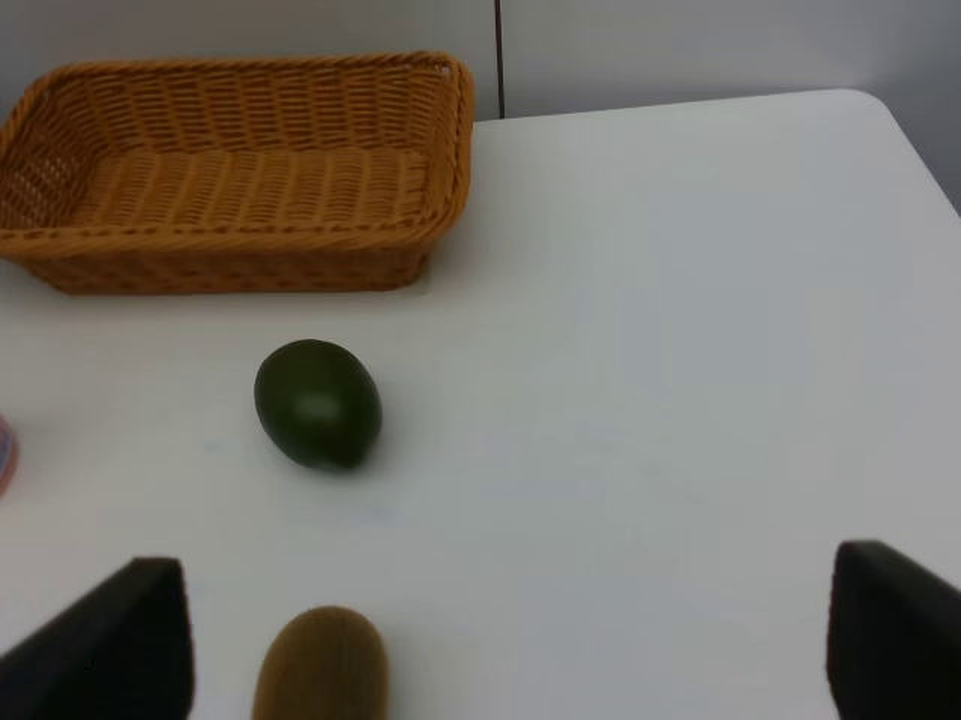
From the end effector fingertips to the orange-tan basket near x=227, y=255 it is 17.1 in.
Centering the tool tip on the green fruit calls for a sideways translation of 3.1 in left.
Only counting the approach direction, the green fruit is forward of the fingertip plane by 11.5 in.
